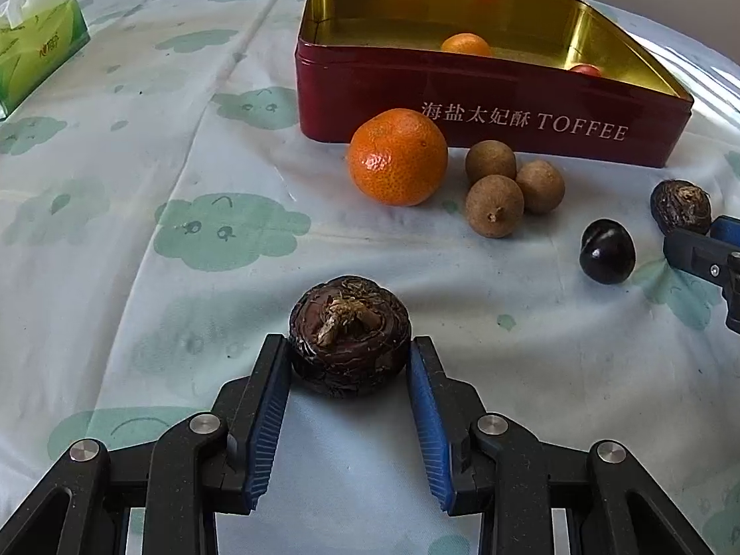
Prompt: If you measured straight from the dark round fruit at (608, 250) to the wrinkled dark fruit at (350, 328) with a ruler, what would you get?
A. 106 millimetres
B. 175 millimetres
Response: A

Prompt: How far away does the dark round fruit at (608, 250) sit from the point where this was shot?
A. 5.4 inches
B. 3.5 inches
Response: A

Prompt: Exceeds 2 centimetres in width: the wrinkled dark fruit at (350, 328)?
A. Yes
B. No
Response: A

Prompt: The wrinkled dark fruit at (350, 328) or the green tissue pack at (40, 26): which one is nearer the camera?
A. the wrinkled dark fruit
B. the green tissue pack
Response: A

